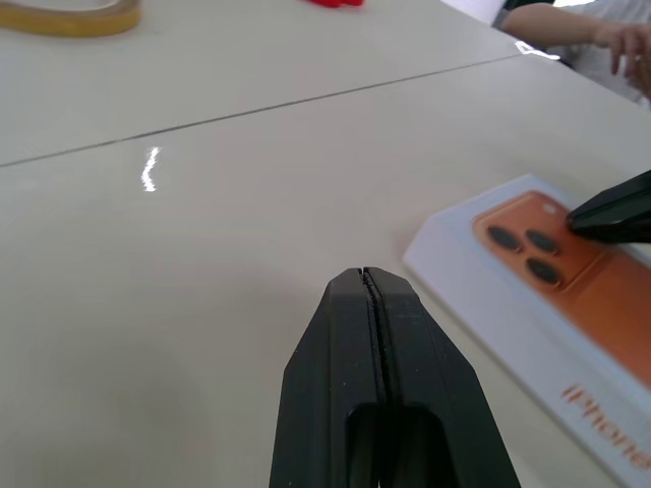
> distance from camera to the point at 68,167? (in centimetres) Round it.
17 cm
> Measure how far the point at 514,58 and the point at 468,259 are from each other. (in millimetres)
492 mm
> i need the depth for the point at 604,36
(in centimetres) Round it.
70 cm
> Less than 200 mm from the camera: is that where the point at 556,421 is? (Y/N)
Y
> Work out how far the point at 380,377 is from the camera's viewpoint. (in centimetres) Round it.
6 cm
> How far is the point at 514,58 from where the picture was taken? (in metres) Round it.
0.53 m
